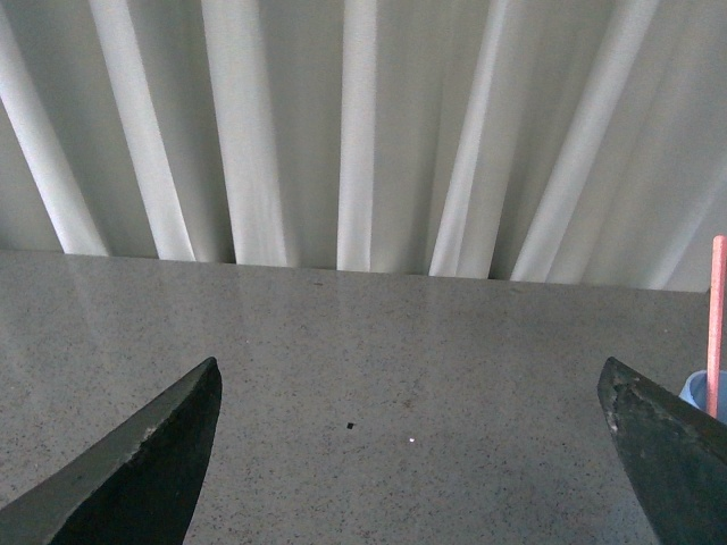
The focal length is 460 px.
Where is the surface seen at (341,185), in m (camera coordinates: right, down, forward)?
(-0.028, -0.122, 0.591)

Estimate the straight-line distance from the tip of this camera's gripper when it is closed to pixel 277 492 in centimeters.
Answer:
31.7

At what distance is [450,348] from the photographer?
1.723 ft

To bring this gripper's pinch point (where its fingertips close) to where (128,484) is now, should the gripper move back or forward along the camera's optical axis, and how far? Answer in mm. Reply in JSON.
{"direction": "back", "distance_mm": 35}

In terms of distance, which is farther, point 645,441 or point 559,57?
point 559,57

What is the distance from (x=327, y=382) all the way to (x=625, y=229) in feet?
1.515

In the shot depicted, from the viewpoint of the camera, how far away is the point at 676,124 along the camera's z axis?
532mm

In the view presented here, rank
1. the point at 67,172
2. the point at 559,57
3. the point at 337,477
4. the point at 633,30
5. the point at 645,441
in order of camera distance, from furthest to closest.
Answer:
the point at 67,172, the point at 559,57, the point at 633,30, the point at 337,477, the point at 645,441

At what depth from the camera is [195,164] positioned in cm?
60.3

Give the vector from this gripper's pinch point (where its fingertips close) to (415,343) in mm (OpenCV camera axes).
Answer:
(52, 54, 430)

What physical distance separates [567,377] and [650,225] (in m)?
0.279

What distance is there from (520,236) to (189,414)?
61.5cm

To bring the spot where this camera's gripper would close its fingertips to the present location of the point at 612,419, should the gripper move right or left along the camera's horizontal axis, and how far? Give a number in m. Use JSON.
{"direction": "right", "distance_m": 0.043}

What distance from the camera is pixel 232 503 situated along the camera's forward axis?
35.9cm

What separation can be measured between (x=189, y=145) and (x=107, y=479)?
589 millimetres

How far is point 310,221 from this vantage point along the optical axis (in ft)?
2.163

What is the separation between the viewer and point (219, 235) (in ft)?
2.238

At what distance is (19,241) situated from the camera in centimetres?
70.7

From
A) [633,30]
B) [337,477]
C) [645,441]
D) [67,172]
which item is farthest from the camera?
[67,172]

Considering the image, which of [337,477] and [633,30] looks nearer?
[337,477]

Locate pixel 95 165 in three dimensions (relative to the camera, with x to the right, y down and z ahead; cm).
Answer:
(-37.3, -15.9, 62.8)

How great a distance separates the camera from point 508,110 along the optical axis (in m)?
0.512

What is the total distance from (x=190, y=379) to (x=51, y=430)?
43.1 cm

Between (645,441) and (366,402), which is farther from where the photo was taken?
(366,402)

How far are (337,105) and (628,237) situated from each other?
439 mm

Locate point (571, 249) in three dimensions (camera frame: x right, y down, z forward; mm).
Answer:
(288, -41, 622)

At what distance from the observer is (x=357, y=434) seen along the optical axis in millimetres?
418
